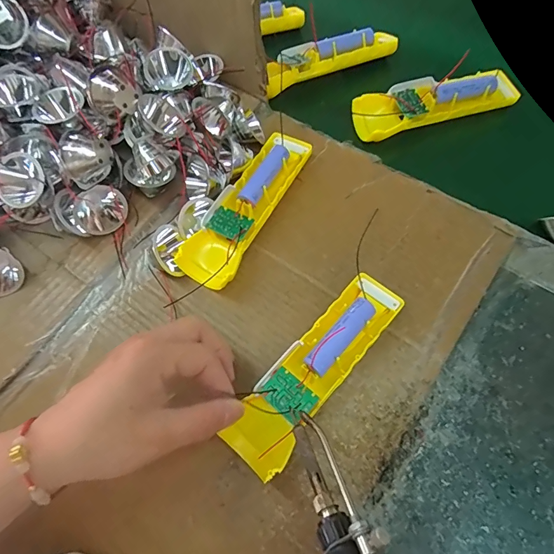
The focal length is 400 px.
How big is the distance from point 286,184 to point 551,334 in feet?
0.773

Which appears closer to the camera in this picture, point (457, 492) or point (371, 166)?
point (457, 492)

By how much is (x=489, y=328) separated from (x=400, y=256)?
86 mm

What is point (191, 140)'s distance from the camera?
1.148 feet

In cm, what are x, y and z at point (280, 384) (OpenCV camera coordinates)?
(0.2, 7.4, 27.3)

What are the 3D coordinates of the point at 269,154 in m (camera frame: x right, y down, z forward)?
(-0.007, -0.106, 0.344)

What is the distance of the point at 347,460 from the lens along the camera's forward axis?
0.273 m

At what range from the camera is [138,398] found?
0.213 meters

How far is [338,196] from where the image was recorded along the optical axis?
351 millimetres

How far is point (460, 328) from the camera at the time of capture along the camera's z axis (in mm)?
296

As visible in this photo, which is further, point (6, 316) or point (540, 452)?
point (6, 316)

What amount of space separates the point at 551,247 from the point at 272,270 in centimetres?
22.3

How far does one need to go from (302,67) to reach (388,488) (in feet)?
1.241

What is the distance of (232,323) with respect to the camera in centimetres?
32.1

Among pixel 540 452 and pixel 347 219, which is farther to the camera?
pixel 347 219

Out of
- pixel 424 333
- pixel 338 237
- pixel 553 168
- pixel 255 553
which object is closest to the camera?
pixel 255 553

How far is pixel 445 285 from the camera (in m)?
0.310

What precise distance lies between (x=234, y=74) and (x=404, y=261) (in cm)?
23.7

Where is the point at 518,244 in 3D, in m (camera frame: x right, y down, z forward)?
(0.193, -0.026, 0.317)

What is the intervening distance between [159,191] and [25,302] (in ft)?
0.478

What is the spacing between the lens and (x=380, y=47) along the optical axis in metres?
0.398

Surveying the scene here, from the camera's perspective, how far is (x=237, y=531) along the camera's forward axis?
0.263 m

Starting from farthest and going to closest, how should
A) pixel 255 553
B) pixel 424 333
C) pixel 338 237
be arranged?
pixel 338 237 > pixel 424 333 > pixel 255 553
